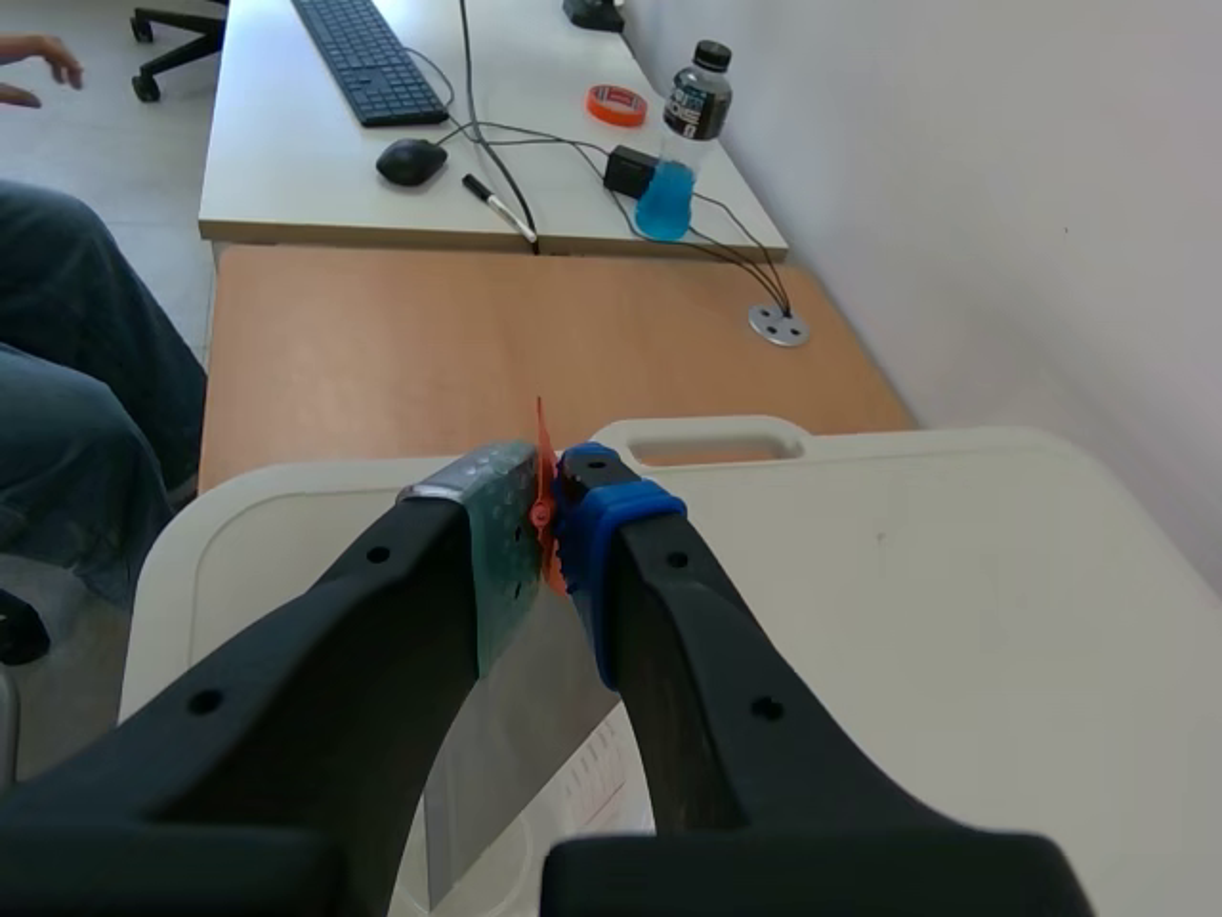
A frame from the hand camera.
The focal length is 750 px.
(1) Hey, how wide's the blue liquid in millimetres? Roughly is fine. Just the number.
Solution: 60
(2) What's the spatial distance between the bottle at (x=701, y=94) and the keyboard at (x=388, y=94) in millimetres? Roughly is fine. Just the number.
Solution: 435
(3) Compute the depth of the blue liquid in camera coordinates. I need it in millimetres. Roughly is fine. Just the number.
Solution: 902
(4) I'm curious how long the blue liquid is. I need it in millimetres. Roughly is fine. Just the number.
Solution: 90
